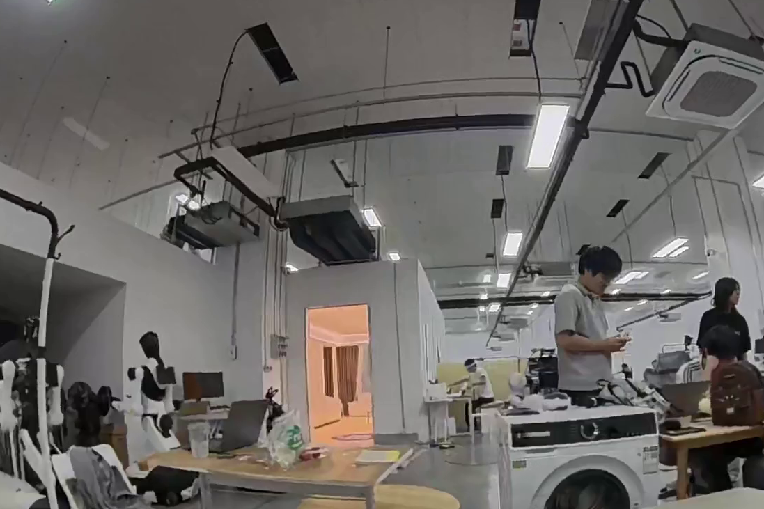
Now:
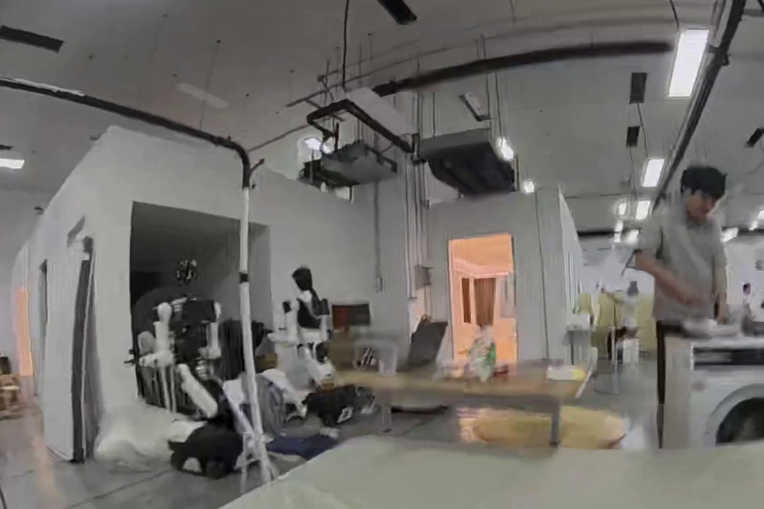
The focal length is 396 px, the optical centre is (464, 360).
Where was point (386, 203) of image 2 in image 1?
[246, 268]
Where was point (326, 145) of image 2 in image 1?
[193, 201]
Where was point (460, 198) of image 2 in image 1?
[320, 266]
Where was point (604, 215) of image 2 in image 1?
[469, 285]
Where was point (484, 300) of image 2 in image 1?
[347, 370]
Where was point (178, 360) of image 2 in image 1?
[21, 424]
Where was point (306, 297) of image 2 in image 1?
[151, 365]
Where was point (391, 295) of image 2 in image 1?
[245, 364]
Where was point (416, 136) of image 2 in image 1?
[281, 200]
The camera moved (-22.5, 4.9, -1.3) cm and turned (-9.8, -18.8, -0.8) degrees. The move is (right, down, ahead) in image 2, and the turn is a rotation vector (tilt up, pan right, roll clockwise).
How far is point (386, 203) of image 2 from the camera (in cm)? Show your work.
Match in image 1: (246, 268)
Lens distortion: too large to triangulate
Depth ≈ 609.2 cm
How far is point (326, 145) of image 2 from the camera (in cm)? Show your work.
Match in image 1: (193, 201)
Lens distortion: too large to triangulate
Depth ≈ 498.4 cm
